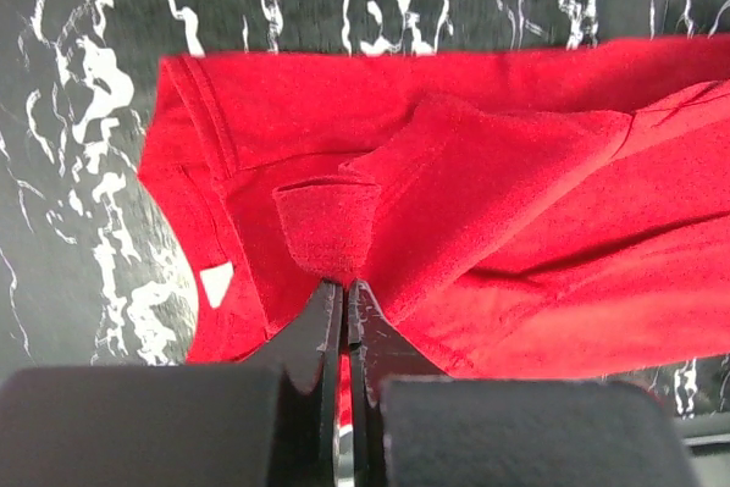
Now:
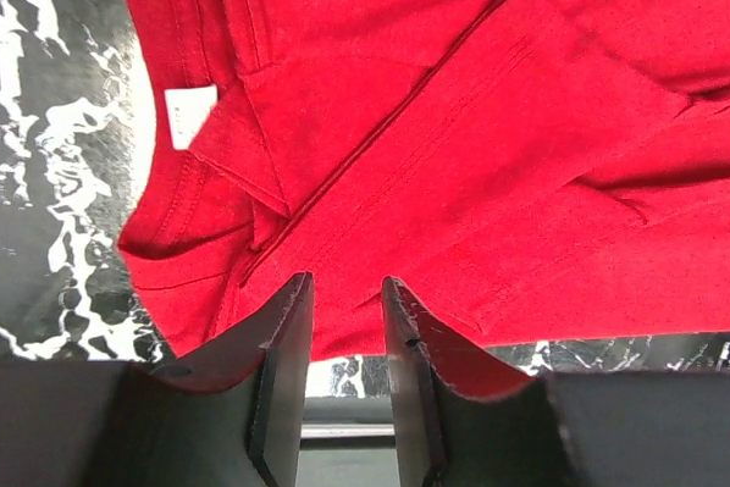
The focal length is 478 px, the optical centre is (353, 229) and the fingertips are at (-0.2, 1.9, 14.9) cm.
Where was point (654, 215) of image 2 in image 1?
[561, 290]
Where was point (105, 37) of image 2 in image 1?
[160, 245]
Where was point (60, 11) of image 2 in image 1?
[133, 235]
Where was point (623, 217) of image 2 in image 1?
[537, 296]
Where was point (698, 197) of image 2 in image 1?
[590, 273]
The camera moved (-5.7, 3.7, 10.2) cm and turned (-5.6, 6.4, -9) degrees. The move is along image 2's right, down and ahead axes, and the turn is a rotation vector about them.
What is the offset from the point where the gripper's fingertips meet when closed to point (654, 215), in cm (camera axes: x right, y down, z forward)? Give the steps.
Match in image 1: (561, 290)
Lens distortion: small
Corrected for the turn = (561, 290) rotated by (5.6, -6.4, 9) degrees = (491, 268)
Disparity in x = 491 − 654 = -163 px
Pixels from centre = 491 − 353 = 138 px
Depth = (focal length × move right − pixels from centre × move ahead) / disparity = (478 × (-5.7) − 138 × 10.2) / (-163) = (-2724.6 − 1407.6) / (-163) = -4132.2 / (-163) = 25.4 cm
Right of the camera ≈ 16.3 cm
Down from the camera ≈ -0.7 cm
From the fingertips = (right, down, depth) − fingertips = (16.3, -0.7, 25.4) − (-0.2, 1.9, 14.9) = (16.5, -2.6, 10.5) cm
Between the fingers? no
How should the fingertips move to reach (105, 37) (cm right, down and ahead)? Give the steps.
Match in image 1: (160, 245)
Lens distortion: small
Corrected for the turn = (160, 245) rotated by (5.6, -6.4, 9) degrees = (97, 161)
Disparity in y = 161 − 37 = 124 px
Pixels from centre = 161 − 229 = -68 px
Depth = (focal length × move down − pixels from centre × move ahead) / disparity = (478 × 3.7 − (-68) × 10.2) / 124 = (1768.6 − (-693.6)) / 124 = 2462.2 / 124 = 19.9 cm
Right of the camera ≈ -10.5 cm
Down from the camera ≈ -8.1 cm
From the fingertips = (right, down, depth) − fingertips = (-10.5, -8.1, 19.9) − (-0.2, 1.9, 14.9) = (-10.3, -10.0, 5.0) cm
Between the fingers? no
